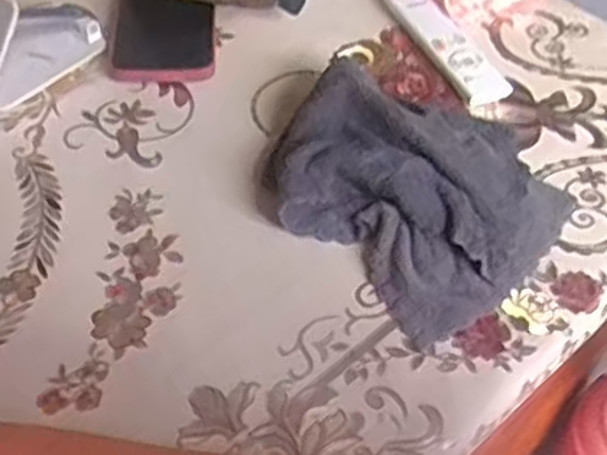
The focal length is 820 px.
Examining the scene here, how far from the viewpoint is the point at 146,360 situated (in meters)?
0.462

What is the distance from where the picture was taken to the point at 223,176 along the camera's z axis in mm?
563

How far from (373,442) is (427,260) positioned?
0.126 meters

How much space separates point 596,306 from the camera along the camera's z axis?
0.511m

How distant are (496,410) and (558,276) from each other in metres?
0.102

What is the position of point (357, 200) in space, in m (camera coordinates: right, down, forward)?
(0.035, -0.017, 0.530)

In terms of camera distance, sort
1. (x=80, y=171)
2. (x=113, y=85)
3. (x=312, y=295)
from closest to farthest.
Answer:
(x=312, y=295), (x=80, y=171), (x=113, y=85)

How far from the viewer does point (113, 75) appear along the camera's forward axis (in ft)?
2.021

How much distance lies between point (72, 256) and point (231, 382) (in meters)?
0.135

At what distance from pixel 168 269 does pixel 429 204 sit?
16.9 centimetres

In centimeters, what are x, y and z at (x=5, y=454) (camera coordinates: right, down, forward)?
(-11.2, 8.5, 29.9)

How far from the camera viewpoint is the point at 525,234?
1.720 ft

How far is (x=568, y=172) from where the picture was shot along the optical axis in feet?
1.921

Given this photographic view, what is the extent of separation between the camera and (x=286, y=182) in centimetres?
52.2

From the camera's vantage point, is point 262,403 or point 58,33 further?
point 58,33

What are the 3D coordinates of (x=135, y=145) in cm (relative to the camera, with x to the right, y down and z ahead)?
(-11.9, -5.8, 57.6)

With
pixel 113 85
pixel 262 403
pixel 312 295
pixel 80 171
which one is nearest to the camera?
pixel 262 403

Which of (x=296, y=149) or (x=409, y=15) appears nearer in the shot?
(x=296, y=149)

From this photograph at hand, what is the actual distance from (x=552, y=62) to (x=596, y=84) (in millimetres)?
38

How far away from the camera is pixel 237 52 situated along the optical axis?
2.120 ft

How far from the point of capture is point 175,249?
20.31 inches

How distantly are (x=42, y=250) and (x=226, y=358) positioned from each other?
0.461 feet

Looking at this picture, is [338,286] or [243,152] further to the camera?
[243,152]
